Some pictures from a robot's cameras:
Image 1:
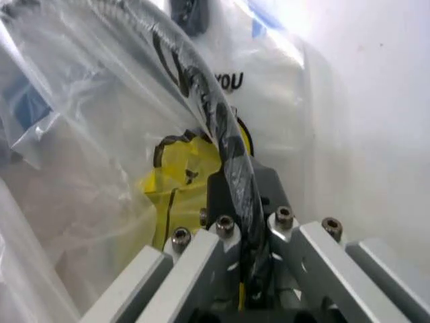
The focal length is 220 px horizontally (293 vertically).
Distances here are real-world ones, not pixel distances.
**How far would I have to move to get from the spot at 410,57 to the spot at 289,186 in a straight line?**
0.177 metres

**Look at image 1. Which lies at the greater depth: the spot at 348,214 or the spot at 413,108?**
the spot at 348,214

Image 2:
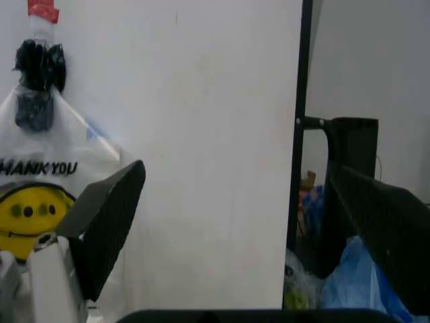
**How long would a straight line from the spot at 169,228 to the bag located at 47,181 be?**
0.239 metres

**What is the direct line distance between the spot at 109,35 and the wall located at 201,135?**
0.228 metres

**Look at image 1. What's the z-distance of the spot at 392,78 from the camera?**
0.243 metres

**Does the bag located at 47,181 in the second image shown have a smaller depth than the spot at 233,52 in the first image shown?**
no

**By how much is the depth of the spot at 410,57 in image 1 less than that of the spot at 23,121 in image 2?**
0.164 metres

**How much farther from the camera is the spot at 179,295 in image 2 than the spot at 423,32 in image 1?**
0.239 metres

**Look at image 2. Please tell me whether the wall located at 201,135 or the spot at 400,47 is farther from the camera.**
the spot at 400,47

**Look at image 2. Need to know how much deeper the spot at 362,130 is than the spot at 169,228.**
0.559 metres

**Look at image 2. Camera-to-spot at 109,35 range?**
0.420 metres

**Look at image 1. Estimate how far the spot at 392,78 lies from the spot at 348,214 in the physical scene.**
0.156 metres

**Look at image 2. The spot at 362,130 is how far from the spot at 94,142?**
1.104 metres

